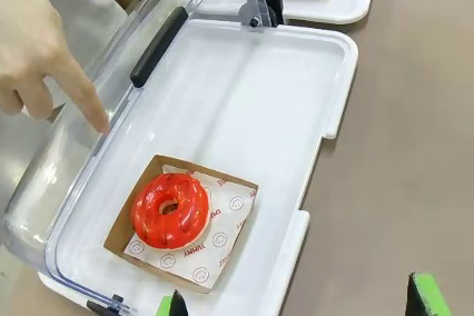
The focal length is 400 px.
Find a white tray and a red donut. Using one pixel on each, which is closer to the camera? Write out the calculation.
White tray: at (243, 102), depth ≈ 52.9 cm
Red donut: at (170, 208), depth ≈ 42.0 cm
Compare the depths: 42.0 < 52.9
Answer: red donut
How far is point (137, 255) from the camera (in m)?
0.420
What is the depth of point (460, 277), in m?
0.402
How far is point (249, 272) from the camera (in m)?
0.411
